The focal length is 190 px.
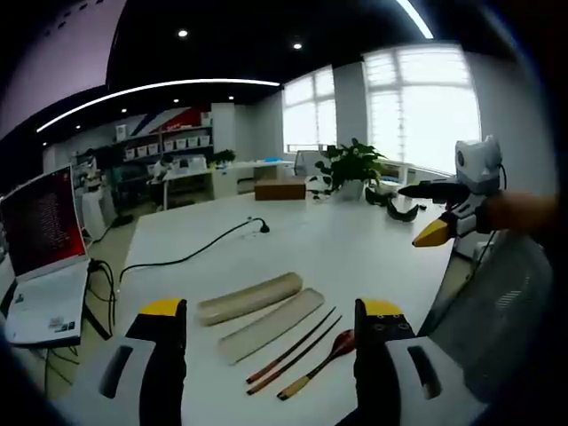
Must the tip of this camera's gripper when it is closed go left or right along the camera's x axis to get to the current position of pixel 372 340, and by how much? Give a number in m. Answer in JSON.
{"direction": "right", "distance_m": 0.047}

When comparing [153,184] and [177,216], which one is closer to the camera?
[177,216]

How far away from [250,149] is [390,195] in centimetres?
500.9

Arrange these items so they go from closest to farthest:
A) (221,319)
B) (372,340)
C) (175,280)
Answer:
(372,340) < (221,319) < (175,280)

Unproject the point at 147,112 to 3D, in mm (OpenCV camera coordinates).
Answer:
(-3575, -2880, 3718)

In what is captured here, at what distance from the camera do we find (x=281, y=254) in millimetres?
547

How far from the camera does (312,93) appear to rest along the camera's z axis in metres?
3.073

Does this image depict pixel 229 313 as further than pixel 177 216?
No

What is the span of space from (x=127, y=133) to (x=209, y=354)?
576.2 centimetres

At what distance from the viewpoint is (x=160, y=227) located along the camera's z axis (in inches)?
29.55

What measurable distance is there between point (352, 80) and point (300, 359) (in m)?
3.157

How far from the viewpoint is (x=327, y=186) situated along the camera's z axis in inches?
39.64

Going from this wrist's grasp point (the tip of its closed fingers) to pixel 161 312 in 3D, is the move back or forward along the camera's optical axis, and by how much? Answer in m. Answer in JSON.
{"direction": "back", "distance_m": 0.048}

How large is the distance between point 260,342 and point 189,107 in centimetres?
569.7

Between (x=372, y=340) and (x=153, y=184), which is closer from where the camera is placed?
(x=372, y=340)

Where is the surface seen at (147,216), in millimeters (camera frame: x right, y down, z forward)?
(-731, 5, 890)

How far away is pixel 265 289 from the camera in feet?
1.240

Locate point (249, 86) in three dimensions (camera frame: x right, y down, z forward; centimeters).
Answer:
(-73.1, -354.5, 423.8)

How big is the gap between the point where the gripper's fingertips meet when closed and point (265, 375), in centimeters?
21.2

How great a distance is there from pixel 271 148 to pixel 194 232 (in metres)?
4.495

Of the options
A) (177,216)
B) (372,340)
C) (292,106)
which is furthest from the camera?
(292,106)

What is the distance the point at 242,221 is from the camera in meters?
0.794

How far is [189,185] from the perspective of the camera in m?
4.221

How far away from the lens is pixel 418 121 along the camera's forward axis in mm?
1582

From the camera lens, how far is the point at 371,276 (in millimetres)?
420

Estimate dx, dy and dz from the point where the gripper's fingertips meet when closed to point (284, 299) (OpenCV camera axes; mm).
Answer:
(19, 127, 250)

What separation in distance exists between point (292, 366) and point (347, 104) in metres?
3.106
